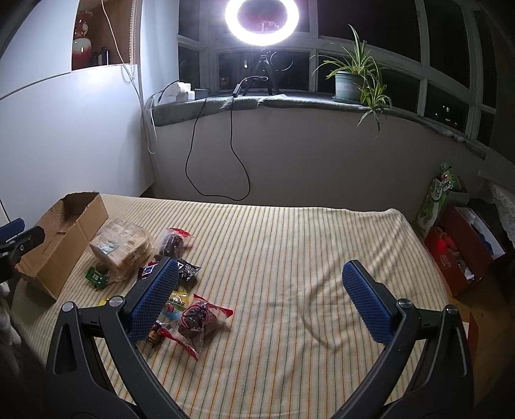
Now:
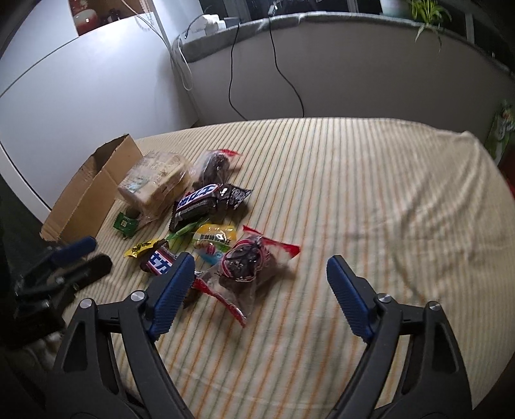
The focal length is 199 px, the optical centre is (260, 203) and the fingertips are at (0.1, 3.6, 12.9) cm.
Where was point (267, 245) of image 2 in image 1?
[210, 308]
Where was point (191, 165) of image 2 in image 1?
[152, 239]
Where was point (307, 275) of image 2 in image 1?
[239, 329]
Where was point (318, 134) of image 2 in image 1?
[255, 222]
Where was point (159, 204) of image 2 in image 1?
[128, 268]
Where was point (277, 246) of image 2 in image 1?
[217, 309]
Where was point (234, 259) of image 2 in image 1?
[189, 316]
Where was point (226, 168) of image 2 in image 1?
[181, 246]
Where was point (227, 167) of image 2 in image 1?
[181, 245]
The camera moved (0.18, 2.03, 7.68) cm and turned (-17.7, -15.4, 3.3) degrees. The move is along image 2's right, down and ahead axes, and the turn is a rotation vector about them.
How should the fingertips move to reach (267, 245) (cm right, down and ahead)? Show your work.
Same point in image 1: (210, 308)
Lens distortion: too large to triangulate
Depth ~ 14.0 cm
Right of the camera = (x - centre x) * depth / focal length = (267 - 260) * 14.0 / 199 = 0.5 cm
Down from the camera = (y - centre y) * depth / focal length = (245 - 203) * 14.0 / 199 = 3.0 cm
Offset = (right, down, depth) - fingertips = (0.5, 3.0, 14.0) - (0.1, 3.6, 12.9) = (0.4, -0.6, 1.1) cm
If I closed now, would that point be between the fingertips? maybe
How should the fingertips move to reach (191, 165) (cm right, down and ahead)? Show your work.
Same point in image 1: (152, 239)
Lens distortion: too large to triangulate
Depth ~ 24.8 cm
Right of the camera ~ -9.1 cm
Down from the camera ~ -5.0 cm
Offset = (right, down, depth) - fingertips = (-9.1, -5.0, 24.8) - (0.1, 3.6, 12.9) = (-9.2, -8.6, 11.9) cm
If I closed now, would that point be between the fingertips? no
